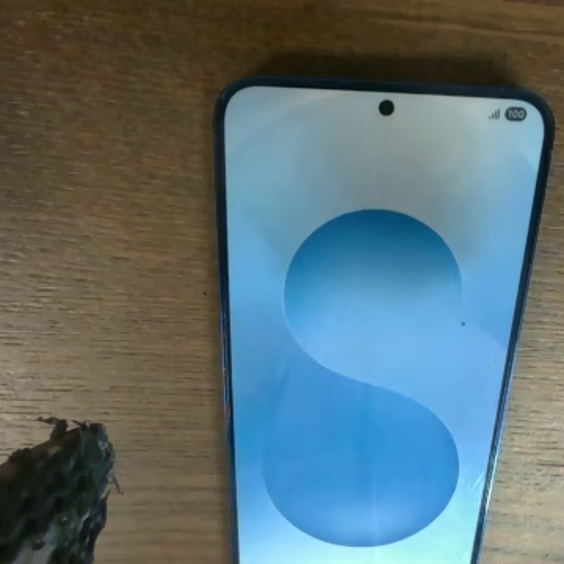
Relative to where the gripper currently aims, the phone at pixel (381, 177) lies 0.7 cm to the right and 4.2 cm up.
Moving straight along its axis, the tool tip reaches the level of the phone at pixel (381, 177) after 4.7 cm.
